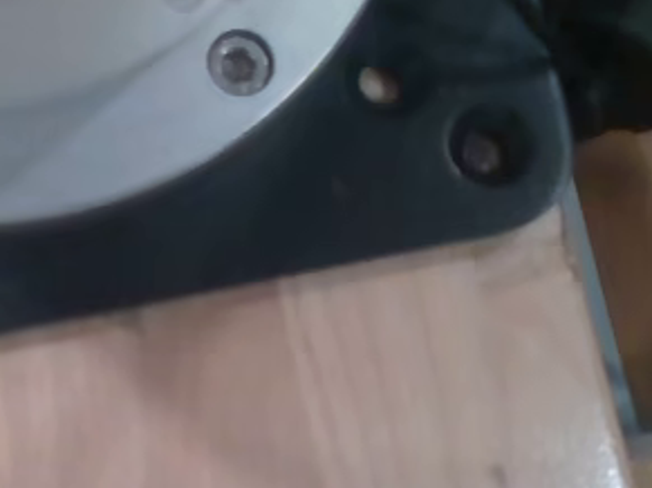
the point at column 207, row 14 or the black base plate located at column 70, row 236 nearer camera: the point at column 207, row 14
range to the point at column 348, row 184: 18.4 cm
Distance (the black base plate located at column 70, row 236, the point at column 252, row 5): 4.6 cm
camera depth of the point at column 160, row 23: 12.3 cm
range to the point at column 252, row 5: 13.2 cm
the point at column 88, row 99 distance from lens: 13.9 cm
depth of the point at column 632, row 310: 106.5 cm
